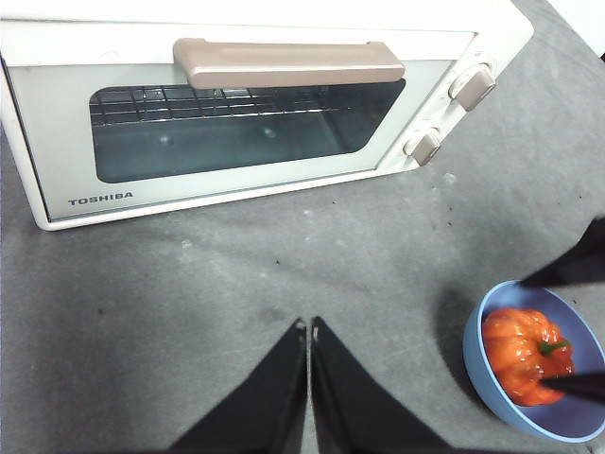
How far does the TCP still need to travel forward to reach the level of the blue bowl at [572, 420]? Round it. Approximately 7 inches.
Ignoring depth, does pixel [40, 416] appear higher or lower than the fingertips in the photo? Pixel [40, 416] is lower in the photo.
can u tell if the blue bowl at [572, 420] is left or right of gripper Should be right.
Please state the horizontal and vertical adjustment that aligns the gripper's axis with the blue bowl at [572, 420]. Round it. It's 9 inches to the right and 8 inches down in the gripper's frame.
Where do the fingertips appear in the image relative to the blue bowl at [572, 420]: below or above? The fingertips appear above the blue bowl at [572, 420] in the image.
